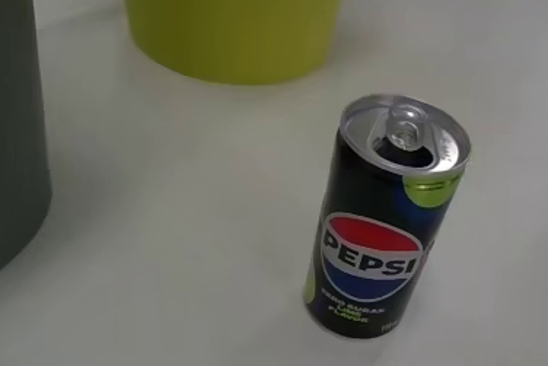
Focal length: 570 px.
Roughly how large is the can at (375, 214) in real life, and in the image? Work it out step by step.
Physical size ~ 11.2 cm
Endpoints: (332, 331), (418, 101)
Size in pixels = sqrt((418 - 332)**2 + (331 - 101)**2) = 246 px
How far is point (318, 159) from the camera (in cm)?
37.1
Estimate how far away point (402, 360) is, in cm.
27.6
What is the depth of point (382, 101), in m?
0.23
